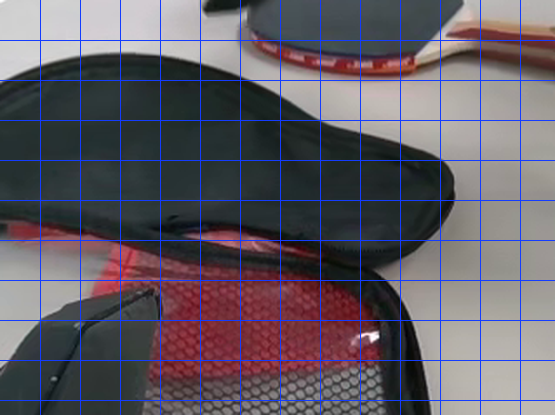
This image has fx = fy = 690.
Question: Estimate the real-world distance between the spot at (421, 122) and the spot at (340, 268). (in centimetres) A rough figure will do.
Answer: 15

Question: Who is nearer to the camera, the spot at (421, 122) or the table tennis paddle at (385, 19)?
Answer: spot at (421, 122)

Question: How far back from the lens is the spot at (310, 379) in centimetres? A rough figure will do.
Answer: 25

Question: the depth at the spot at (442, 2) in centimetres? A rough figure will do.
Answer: 52

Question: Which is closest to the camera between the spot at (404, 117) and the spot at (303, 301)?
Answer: spot at (303, 301)

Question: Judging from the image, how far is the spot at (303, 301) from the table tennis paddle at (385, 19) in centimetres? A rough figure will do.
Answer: 29

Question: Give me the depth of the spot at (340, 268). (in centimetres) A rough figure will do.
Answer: 29

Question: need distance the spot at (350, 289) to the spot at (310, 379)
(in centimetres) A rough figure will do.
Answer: 5

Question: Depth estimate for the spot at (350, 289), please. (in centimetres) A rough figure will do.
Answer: 28

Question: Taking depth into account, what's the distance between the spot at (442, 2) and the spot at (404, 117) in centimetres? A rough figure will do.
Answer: 16

